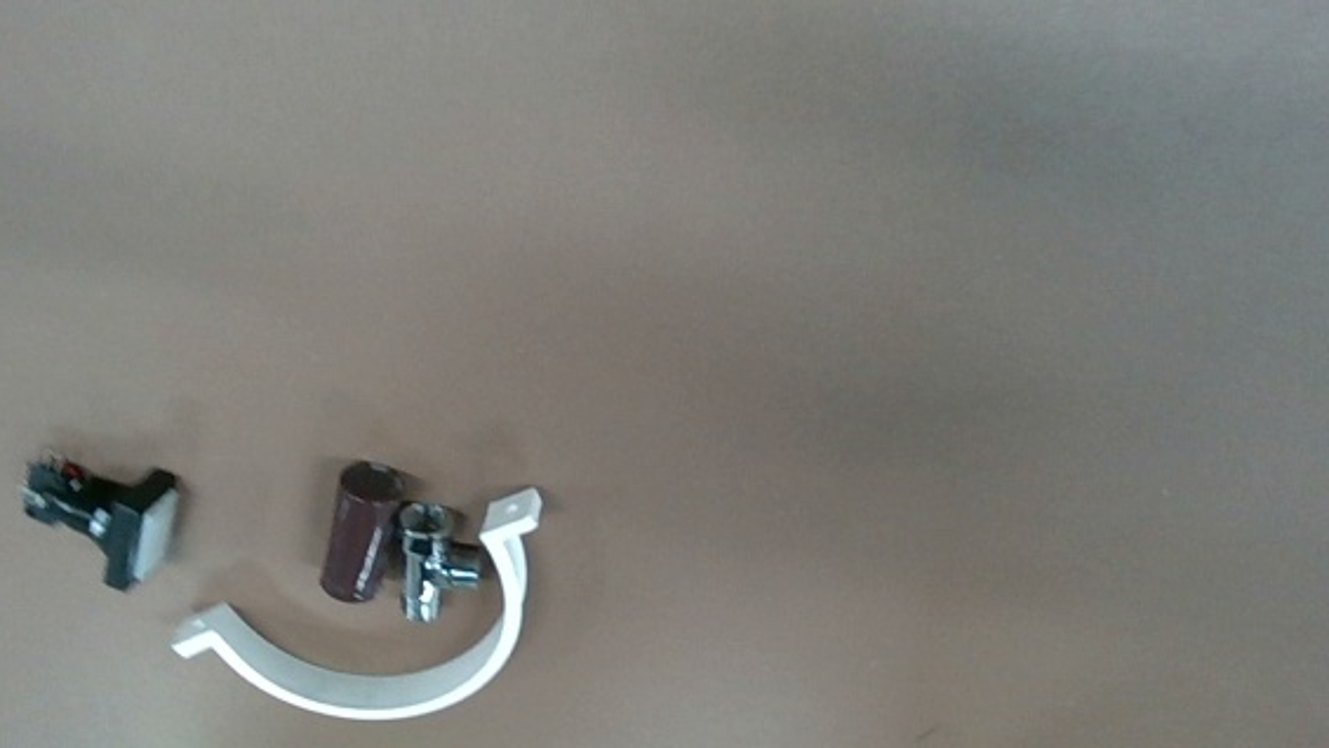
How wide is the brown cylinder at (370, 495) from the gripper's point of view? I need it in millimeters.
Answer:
27 millimeters
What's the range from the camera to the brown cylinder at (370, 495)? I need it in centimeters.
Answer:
39.5 centimeters
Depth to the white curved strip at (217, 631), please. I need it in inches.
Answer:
17.5 inches
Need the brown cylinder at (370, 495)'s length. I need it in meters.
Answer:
0.065 meters
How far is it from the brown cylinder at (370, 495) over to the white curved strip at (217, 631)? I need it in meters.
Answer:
0.120 meters
